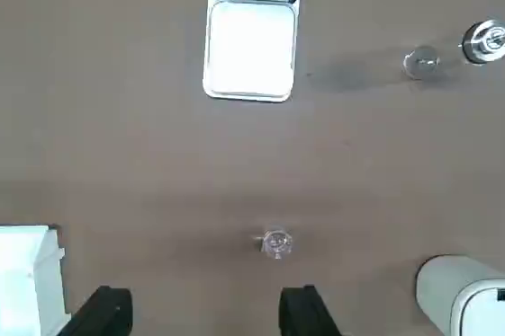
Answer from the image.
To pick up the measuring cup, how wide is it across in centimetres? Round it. 6
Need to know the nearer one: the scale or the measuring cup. scale
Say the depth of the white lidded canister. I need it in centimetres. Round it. 53
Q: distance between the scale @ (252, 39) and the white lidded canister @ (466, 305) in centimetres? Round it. 53
